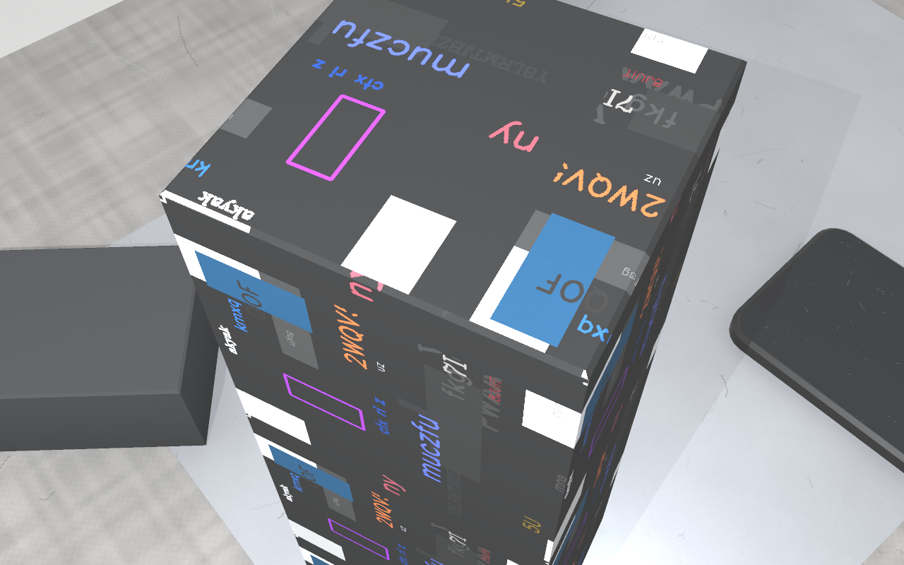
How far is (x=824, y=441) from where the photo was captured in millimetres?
328

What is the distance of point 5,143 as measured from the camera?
16.21 inches

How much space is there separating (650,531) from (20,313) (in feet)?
0.709

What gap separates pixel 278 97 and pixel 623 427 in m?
0.119

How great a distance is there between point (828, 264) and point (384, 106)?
262mm

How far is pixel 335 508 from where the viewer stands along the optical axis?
21.4cm

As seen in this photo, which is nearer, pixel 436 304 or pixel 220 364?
pixel 436 304

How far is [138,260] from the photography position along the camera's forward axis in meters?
0.326

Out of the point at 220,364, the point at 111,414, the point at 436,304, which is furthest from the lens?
the point at 220,364

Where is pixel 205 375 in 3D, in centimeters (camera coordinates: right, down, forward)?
(-8.4, 3.2, 33.1)

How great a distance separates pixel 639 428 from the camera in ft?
1.087

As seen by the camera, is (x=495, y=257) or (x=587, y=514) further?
(x=587, y=514)

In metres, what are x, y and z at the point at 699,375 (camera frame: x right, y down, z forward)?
(0.088, 0.033, 0.343)

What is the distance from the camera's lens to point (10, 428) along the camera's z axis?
31.4cm

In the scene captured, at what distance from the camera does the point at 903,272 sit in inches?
14.08

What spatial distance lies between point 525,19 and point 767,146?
10.84 inches

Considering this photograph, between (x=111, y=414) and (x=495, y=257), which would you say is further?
(x=111, y=414)

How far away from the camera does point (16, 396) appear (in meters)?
0.298

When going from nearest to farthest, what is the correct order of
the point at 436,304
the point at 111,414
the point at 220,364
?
the point at 436,304, the point at 111,414, the point at 220,364

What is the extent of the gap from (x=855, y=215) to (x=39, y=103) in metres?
0.348

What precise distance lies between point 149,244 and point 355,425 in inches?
9.29

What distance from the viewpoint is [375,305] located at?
0.132 metres

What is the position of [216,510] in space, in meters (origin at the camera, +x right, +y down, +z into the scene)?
(-0.077, 0.075, 0.316)
